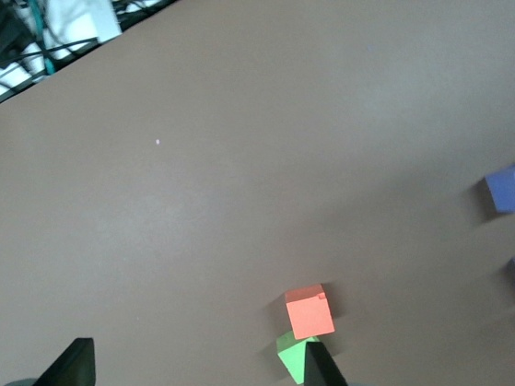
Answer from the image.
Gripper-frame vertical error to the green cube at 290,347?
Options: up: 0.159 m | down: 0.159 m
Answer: down: 0.159 m
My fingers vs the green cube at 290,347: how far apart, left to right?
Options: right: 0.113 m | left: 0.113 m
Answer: right: 0.113 m
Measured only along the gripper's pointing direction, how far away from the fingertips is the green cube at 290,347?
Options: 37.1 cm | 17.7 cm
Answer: 37.1 cm
